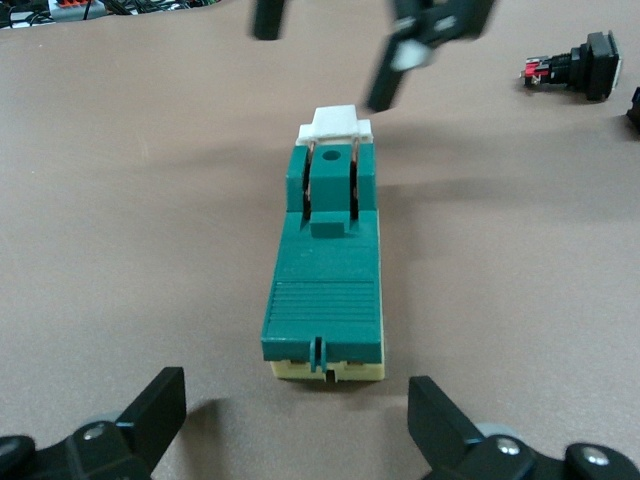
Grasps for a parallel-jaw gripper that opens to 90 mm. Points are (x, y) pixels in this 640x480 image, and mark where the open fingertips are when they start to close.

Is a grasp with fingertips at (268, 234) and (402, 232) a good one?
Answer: Yes

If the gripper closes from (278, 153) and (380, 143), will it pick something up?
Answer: No

